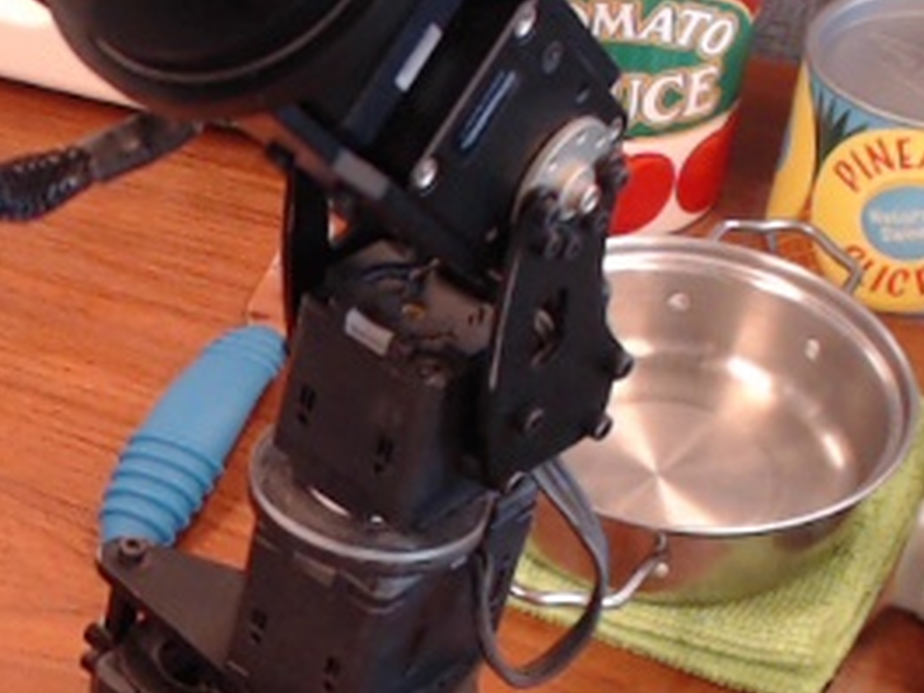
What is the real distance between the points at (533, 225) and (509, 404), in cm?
3.3
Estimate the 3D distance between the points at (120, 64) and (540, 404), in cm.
11.0
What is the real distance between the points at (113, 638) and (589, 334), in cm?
11.5
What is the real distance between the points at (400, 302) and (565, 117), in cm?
4.6
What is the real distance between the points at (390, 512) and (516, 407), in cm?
2.7
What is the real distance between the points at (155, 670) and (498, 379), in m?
0.11
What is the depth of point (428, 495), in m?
0.33
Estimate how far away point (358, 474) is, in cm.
33.4
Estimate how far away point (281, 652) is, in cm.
36.3
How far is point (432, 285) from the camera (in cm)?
33.1
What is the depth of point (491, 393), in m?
0.31
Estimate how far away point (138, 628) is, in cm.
39.6
